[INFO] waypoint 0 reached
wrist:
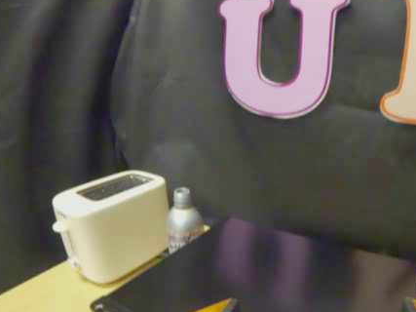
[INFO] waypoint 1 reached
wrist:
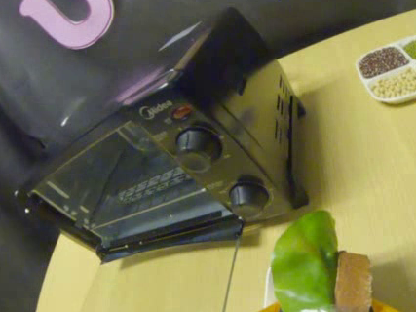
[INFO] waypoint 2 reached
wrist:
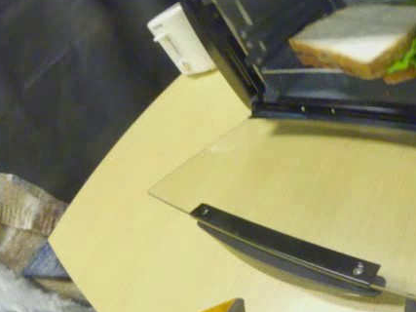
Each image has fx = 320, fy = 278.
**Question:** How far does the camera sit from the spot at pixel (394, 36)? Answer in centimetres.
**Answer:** 19.3 cm

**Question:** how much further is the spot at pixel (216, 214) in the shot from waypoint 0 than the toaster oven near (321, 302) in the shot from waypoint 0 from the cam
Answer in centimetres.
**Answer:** 58.8 cm

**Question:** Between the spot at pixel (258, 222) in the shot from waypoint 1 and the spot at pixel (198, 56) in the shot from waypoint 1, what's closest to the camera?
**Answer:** the spot at pixel (198, 56) in the shot from waypoint 1

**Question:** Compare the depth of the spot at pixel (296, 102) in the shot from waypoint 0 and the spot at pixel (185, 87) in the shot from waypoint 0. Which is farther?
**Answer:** the spot at pixel (185, 87) in the shot from waypoint 0

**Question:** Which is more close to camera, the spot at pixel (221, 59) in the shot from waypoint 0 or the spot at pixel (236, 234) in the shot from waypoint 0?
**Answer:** the spot at pixel (236, 234) in the shot from waypoint 0

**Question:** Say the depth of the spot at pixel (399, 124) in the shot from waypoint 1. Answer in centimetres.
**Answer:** 30.9 cm

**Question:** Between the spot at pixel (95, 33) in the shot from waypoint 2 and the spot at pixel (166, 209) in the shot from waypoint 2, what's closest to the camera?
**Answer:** the spot at pixel (166, 209) in the shot from waypoint 2

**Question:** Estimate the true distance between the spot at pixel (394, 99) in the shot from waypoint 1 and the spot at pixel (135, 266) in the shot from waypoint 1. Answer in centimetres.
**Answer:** 43.3 cm

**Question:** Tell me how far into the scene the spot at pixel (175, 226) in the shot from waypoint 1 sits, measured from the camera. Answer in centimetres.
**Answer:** 38.2 cm

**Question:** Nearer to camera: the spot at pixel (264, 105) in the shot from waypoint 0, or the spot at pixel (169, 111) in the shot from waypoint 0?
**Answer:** the spot at pixel (264, 105) in the shot from waypoint 0

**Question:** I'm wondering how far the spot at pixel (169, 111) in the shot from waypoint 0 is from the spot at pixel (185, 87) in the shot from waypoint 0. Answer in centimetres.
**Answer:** 8.7 cm

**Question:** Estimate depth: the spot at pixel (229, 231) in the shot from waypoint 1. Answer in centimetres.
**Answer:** 32.3 cm

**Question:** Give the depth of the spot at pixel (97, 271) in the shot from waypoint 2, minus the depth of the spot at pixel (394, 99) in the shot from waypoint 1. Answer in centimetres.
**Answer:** 9.1 cm

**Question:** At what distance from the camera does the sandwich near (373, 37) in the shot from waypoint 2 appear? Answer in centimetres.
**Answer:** 20.4 cm

